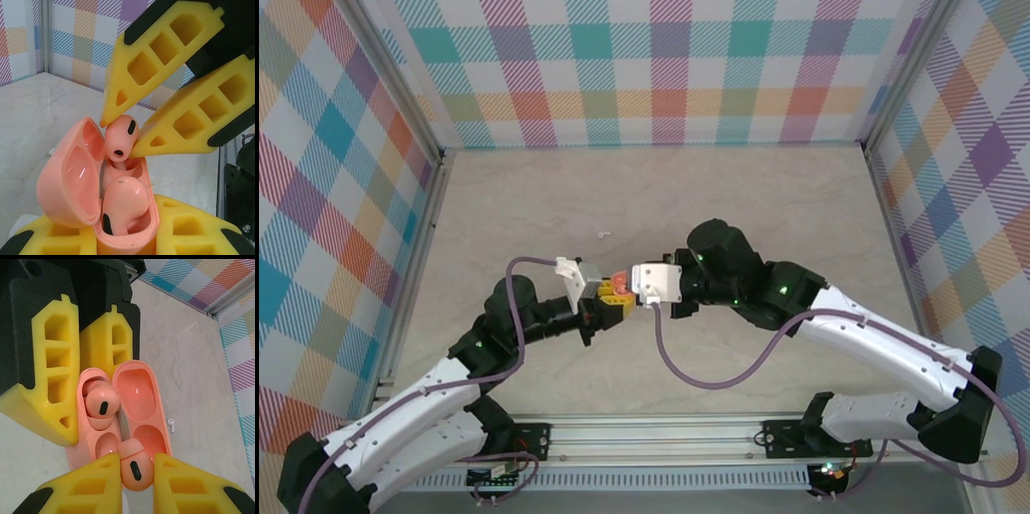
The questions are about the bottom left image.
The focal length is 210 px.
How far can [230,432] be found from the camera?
1.905 ft

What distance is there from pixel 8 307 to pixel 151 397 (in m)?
0.067

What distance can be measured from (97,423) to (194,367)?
546 millimetres

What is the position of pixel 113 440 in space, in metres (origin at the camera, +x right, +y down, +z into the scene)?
(-0.006, 0.026, 0.101)

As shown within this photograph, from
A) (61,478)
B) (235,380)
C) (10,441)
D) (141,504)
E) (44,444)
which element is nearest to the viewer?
(61,478)

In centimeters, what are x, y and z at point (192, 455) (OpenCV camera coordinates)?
(15.2, 15.9, 47.6)

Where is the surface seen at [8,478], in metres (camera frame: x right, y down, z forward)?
(-0.163, 0.126, 0.288)

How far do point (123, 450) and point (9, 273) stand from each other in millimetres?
81

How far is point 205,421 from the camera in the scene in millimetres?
538

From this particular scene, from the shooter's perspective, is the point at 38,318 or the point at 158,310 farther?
the point at 158,310

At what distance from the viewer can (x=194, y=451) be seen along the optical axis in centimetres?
48.2

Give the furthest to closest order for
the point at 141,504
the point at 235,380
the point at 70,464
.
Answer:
the point at 235,380 > the point at 141,504 > the point at 70,464

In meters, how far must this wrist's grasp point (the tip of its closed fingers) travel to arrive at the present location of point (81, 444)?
0.026

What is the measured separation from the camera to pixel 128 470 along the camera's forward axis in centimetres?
8.4

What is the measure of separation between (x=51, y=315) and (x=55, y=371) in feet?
0.069

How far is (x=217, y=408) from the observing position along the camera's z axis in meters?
0.583

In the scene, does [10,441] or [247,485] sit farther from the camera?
[247,485]

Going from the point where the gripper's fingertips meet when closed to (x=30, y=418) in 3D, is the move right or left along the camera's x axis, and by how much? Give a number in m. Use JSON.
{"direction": "left", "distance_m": 0.043}

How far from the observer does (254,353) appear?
652 mm

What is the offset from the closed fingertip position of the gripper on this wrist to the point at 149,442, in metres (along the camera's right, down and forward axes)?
(0.007, -0.008, 0.008)

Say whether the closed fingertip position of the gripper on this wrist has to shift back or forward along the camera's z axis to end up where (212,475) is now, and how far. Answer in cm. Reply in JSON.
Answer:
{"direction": "back", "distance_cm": 2.3}

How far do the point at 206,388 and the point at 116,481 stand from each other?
56.8cm

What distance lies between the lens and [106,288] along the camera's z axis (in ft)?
0.319

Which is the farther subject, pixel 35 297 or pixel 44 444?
pixel 44 444

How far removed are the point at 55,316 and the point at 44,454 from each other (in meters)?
0.291

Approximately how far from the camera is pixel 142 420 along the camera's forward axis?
0.099m

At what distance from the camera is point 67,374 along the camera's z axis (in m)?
0.087
